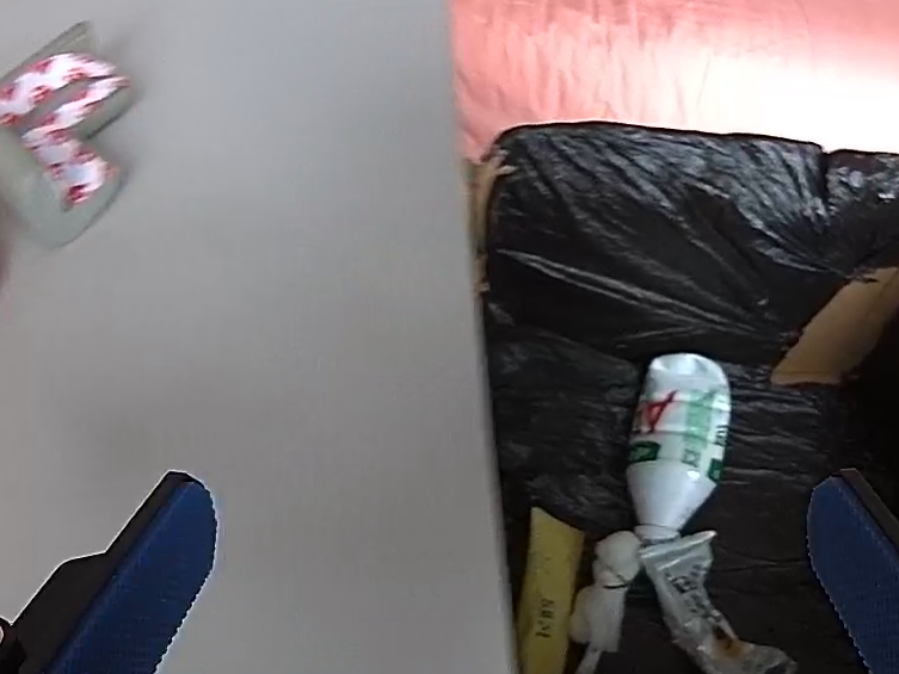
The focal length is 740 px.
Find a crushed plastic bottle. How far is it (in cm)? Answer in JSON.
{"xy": [677, 441], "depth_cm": 46.7}
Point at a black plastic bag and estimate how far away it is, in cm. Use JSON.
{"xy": [752, 239], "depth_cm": 42.1}
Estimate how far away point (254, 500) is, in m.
0.160
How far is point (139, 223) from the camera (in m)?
0.203
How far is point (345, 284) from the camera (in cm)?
20.0
